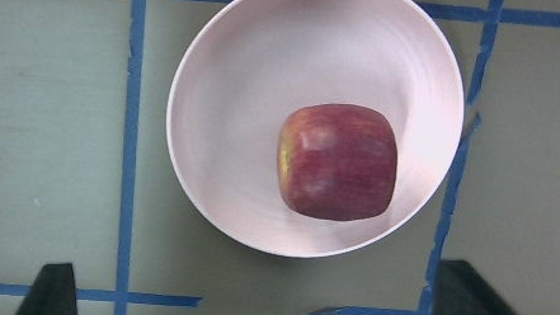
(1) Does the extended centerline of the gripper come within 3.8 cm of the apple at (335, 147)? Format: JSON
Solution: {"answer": false}
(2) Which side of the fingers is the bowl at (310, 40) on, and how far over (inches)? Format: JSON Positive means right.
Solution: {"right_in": 2.0}
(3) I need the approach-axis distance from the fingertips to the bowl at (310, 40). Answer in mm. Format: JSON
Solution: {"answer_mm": 258}
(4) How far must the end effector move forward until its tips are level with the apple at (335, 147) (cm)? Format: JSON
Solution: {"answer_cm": 19.6}
